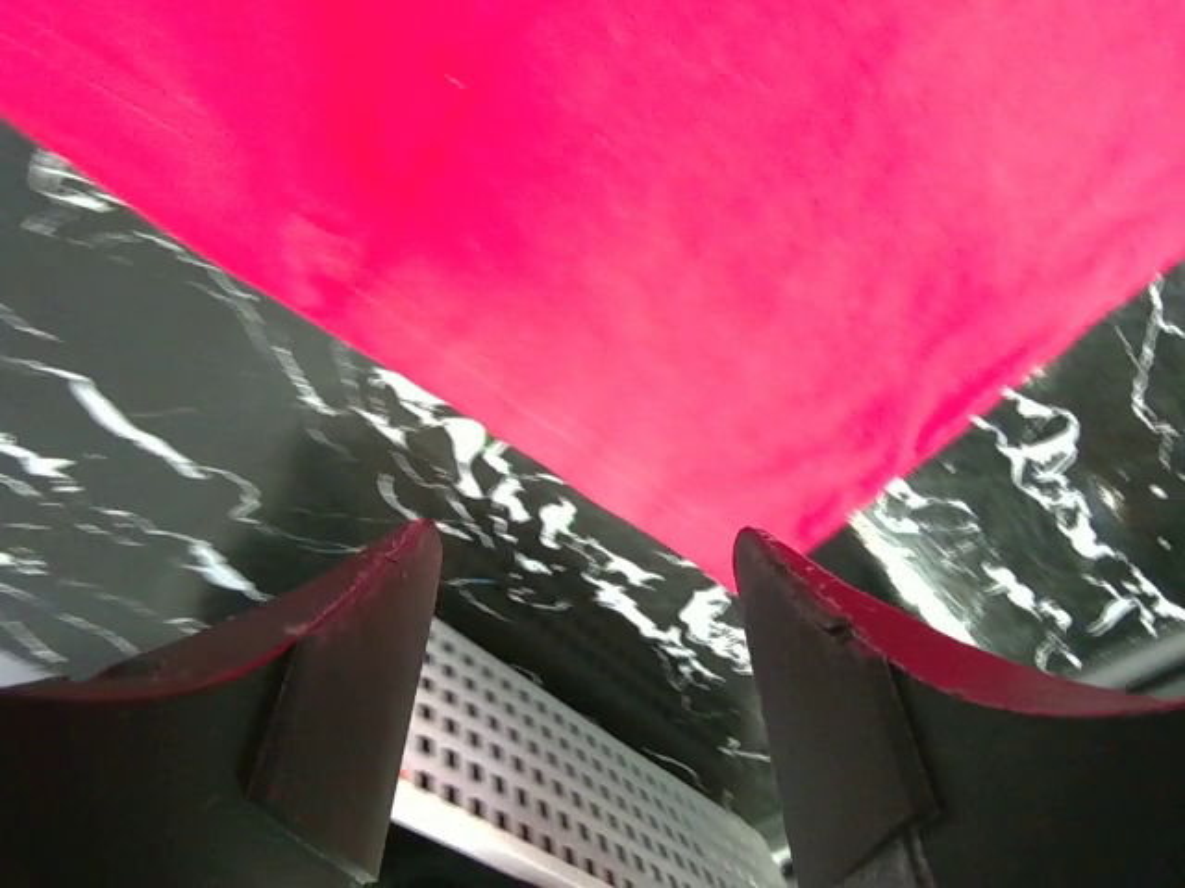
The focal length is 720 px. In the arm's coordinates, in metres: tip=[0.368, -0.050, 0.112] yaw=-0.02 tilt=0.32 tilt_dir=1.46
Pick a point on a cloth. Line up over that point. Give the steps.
Cloth: pixel (726, 254)
Where the gripper would land: (580, 350)
Offset right in the picture: about 0.043 m
Offset up in the picture: about 0.032 m
Picture right, in the arm's axes = (cos(yaw), sin(yaw)) = (cos(-0.02), sin(-0.02)) = (1.000, -0.020)
Picture up, in the arm's axes = (-sin(yaw), cos(yaw)) = (0.020, 1.000)
Move = offset right * picture right + offset up * picture up = 0.043 * (1.000, -0.020) + 0.032 * (0.020, 1.000) = (0.044, 0.031) m
Target = tip + move = (0.368, -0.050) + (0.044, 0.031) = (0.412, -0.019) m
Distance to move = sqrt(0.044^2 + 0.031^2) = 0.054 m
Lined up before moving (within 0.02 m)? 0.054 >= 0.02, so no
